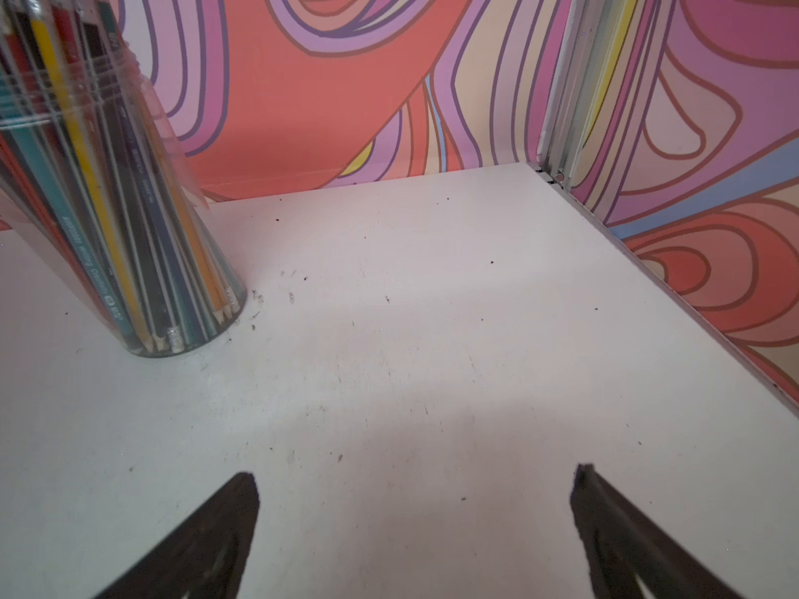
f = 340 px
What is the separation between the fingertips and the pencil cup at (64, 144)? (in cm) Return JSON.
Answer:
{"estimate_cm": 19.0}
